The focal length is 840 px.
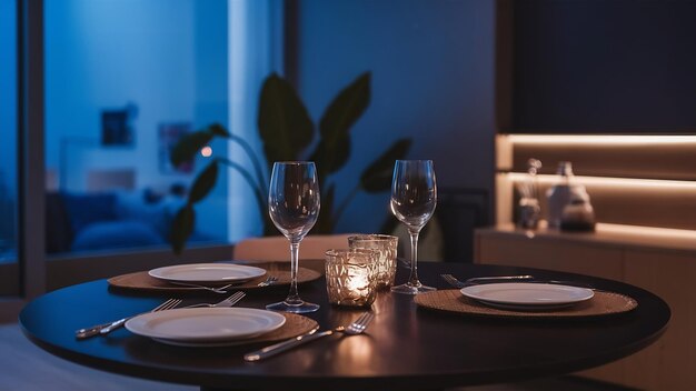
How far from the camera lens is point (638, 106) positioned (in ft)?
11.1

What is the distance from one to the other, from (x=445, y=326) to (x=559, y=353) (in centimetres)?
21

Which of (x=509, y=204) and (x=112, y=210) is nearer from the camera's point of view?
(x=509, y=204)

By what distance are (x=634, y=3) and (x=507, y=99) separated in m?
0.64

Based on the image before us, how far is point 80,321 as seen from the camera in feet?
4.14

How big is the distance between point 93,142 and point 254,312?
3515mm

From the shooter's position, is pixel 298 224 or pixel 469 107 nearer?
pixel 298 224

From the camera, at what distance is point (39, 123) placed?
4266 millimetres

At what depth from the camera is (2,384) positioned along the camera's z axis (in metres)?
3.15

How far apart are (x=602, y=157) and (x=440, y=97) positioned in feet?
3.45

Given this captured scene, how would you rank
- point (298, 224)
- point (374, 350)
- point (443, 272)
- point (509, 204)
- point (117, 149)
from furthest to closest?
point (117, 149) > point (509, 204) > point (443, 272) > point (298, 224) > point (374, 350)

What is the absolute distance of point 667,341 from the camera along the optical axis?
285 cm

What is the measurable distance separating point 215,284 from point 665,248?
1.84m

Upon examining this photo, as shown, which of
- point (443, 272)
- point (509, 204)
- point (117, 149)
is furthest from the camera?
point (117, 149)

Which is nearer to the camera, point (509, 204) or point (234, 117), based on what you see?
point (509, 204)

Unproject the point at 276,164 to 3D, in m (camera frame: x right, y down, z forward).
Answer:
(-0.11, -0.05, 1.34)

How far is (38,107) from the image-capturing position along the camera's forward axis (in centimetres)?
426

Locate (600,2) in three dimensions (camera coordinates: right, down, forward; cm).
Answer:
(106, -81, 352)

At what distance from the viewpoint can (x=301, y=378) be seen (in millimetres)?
958

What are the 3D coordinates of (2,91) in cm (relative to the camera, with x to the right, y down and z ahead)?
(-175, -53, 427)

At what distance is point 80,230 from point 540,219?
240cm

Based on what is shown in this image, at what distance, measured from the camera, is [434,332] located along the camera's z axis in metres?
1.19

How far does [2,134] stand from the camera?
4.27 metres
